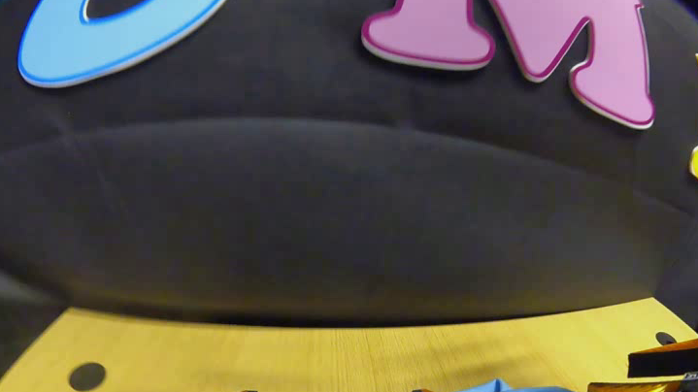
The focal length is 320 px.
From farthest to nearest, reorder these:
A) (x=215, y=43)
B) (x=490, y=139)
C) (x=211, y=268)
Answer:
(x=211, y=268) > (x=490, y=139) > (x=215, y=43)

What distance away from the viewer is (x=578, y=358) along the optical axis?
0.24 m

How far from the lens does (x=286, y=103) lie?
0.650 ft

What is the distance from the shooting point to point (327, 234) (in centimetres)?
25.1

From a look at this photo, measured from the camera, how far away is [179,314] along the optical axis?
28.8 cm

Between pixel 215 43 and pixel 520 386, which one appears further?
pixel 520 386

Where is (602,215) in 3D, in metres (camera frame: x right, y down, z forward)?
(0.277, 0.005, 0.258)

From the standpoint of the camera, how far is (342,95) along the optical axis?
0.20 metres

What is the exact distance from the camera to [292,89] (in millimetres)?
195

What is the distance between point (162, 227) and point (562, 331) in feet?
1.55

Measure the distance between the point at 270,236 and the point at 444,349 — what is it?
0.23 m

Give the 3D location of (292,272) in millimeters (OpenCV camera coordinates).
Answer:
(-51, 77, 267)

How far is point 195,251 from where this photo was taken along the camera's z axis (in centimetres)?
24.7

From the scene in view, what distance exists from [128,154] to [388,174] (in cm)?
20.1

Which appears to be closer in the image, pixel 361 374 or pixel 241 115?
pixel 241 115

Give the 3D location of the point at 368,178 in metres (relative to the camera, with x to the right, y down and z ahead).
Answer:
(0.014, -0.015, 0.230)

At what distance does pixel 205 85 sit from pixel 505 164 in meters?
0.23

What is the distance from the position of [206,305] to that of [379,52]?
0.30 meters

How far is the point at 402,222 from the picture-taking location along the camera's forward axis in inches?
9.82

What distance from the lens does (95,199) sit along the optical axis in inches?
8.13

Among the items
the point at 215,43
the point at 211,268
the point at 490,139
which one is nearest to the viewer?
the point at 215,43

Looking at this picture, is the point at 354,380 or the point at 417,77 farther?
the point at 354,380

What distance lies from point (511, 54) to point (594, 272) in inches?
12.12
